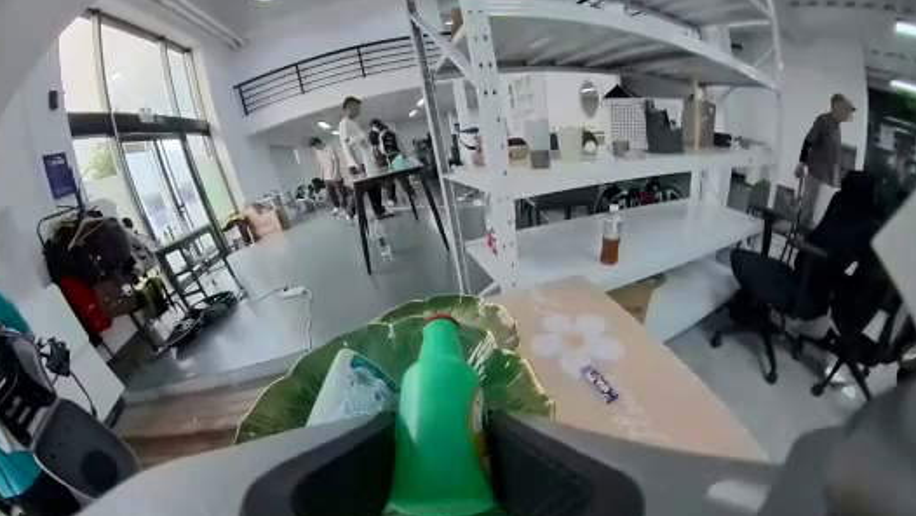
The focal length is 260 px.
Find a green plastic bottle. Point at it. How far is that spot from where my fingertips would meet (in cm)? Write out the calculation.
Where the fingertips would meet: at (463, 406), depth ≈ 11.0 cm
Green plastic bottle: at (441, 480), depth ≈ 8.1 cm
Forward = object depth - fingertip depth = 8.1 - 11.0 = -2.9 cm
Right of the fingertips ≈ -1.0 cm
Down from the fingertips ≈ 1.6 cm
Total distance = sqrt(forward^2 + right^2 + down^2) = sqrt((-2.9)^2 + (-1.0)^2 + 1.6^2) = 3.5 cm
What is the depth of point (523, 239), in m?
1.17
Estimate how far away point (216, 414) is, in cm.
111.9
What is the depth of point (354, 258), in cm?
250.9
